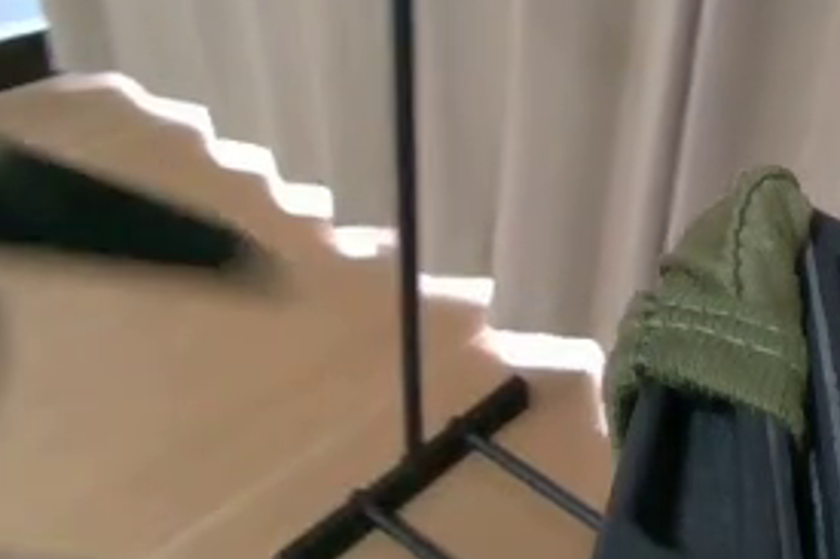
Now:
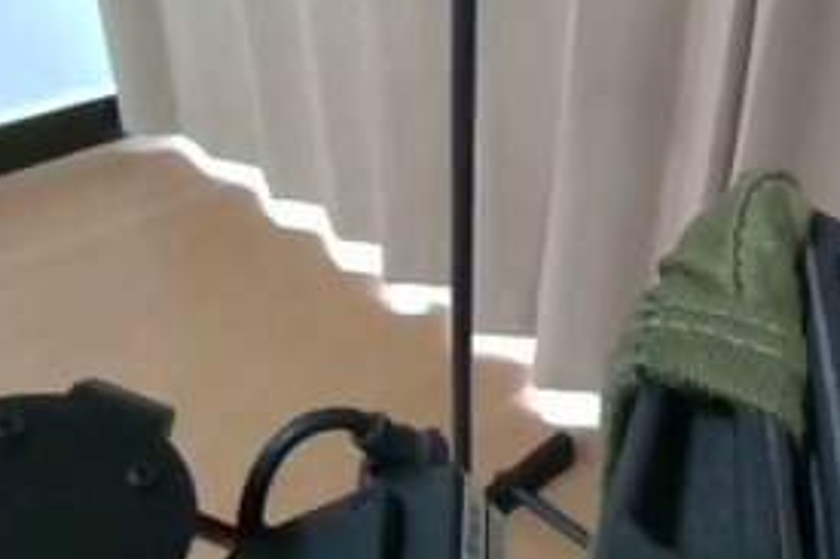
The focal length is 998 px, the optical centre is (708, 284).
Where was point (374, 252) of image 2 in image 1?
[322, 194]
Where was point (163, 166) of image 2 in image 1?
[99, 104]
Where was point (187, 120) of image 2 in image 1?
[124, 57]
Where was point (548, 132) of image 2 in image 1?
[498, 71]
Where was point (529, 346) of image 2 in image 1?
[485, 287]
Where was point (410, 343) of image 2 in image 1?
[361, 287]
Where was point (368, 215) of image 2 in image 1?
[314, 157]
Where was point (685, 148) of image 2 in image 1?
[639, 86]
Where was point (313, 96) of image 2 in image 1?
[254, 33]
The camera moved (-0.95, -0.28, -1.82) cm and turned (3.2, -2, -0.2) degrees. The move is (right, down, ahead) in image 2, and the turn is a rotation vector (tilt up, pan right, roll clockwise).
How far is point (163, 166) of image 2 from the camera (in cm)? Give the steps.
Same point in image 1: (99, 104)
Lens distortion: too large to triangulate
Estimated depth ≈ 176.6 cm
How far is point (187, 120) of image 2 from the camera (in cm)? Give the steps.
Same point in image 1: (124, 57)
Lens distortion: too large to triangulate
Estimated depth ≈ 154.5 cm
